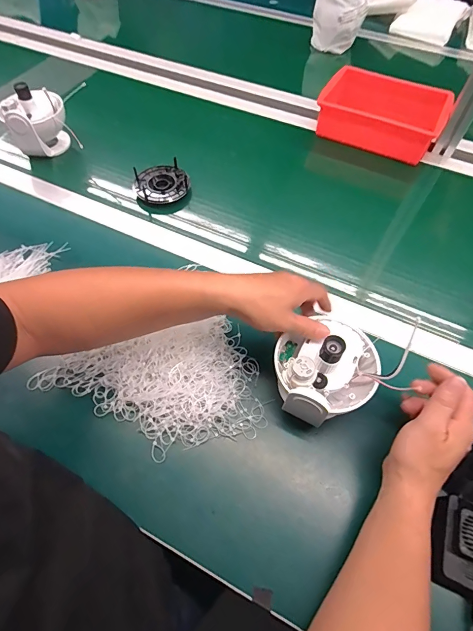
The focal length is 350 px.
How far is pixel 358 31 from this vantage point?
0.920m

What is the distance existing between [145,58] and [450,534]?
3.736ft

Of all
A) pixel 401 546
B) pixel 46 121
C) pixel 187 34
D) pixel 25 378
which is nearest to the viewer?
pixel 401 546

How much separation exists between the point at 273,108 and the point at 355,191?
27.2 centimetres

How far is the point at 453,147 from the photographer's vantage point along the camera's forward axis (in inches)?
27.41

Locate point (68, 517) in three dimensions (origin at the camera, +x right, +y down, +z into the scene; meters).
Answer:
(-0.149, 0.180, 0.311)

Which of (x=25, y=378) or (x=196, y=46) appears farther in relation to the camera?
(x=196, y=46)

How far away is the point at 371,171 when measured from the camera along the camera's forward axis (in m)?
0.774

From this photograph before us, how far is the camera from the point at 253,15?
1.170 m

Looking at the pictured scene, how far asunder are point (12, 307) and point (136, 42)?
1386 millimetres

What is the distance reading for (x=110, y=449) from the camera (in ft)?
1.371

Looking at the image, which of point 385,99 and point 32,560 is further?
point 385,99

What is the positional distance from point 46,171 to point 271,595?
782 mm

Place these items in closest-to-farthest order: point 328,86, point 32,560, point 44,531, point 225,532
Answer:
point 32,560 < point 44,531 < point 225,532 < point 328,86

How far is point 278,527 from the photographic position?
377mm

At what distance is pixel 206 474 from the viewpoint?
40.5 cm

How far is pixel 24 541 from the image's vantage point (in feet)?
0.810

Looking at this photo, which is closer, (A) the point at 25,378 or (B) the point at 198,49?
(A) the point at 25,378

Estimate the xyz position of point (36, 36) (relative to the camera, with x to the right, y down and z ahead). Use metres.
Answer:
(-0.540, -0.754, 0.945)

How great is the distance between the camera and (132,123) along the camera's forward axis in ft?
2.657

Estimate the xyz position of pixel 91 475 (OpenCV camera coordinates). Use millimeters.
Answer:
(-168, 186, 405)

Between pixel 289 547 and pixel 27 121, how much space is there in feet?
2.520

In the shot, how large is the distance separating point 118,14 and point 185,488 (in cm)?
149.7
